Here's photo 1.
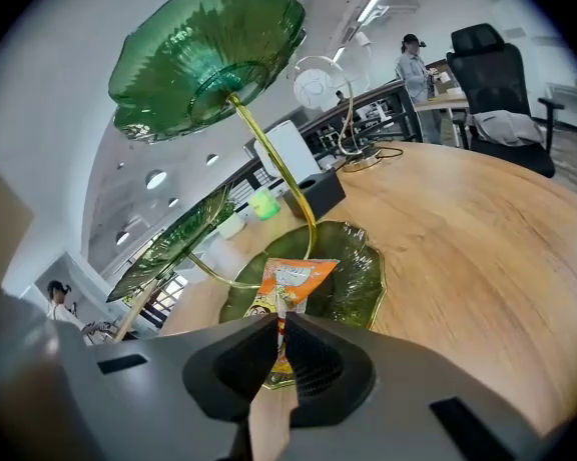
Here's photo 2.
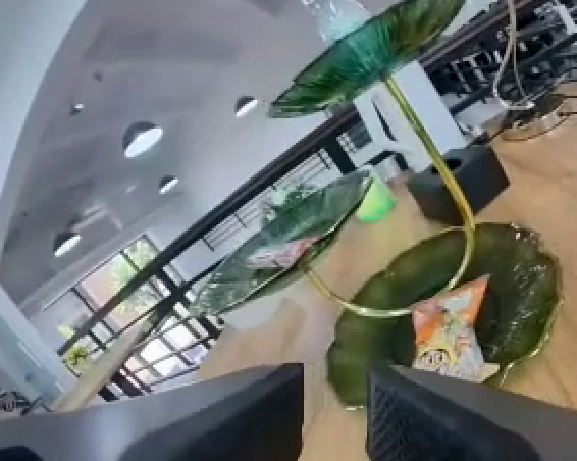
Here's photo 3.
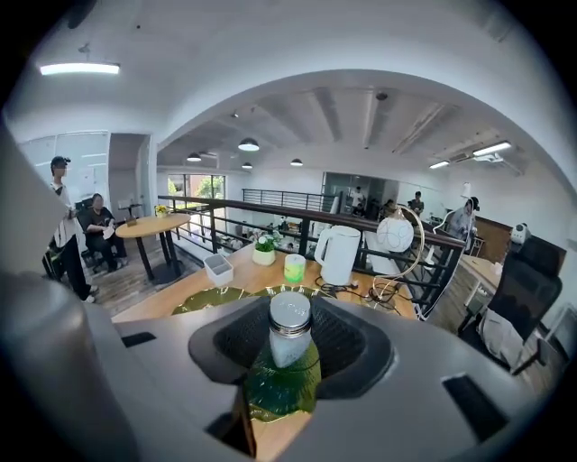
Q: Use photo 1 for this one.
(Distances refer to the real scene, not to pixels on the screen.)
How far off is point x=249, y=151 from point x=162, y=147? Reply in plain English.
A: Best guess: 117.2 inches.
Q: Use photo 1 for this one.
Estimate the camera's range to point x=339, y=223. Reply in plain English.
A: Approximately 9.2 inches.
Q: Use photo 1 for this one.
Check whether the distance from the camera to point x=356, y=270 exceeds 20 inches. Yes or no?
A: no
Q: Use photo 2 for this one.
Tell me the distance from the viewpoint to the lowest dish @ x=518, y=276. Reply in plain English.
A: 9.4 inches or so.
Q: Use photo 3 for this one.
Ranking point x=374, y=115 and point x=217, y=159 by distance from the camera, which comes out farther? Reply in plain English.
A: That's point x=217, y=159.
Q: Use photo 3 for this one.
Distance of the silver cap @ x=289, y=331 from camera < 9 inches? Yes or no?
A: yes
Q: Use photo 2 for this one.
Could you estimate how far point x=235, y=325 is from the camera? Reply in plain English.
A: 26.2 inches.
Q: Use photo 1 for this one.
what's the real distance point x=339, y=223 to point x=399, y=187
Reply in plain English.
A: About 6.9 inches apart.
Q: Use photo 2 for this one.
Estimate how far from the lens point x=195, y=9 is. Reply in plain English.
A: Close to 150.3 inches.
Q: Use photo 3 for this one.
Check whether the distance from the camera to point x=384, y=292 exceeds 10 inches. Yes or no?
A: yes
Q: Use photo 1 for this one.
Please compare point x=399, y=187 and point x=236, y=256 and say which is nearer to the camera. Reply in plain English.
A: Point x=399, y=187.
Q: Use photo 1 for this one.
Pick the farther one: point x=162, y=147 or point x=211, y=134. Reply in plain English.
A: Probably point x=211, y=134.
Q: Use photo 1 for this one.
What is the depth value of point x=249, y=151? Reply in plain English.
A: Maybe 207.8 inches.
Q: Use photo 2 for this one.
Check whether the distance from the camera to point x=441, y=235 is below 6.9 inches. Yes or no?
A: no
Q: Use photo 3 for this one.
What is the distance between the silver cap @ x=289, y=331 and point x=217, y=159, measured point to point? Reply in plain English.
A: ~255.8 inches
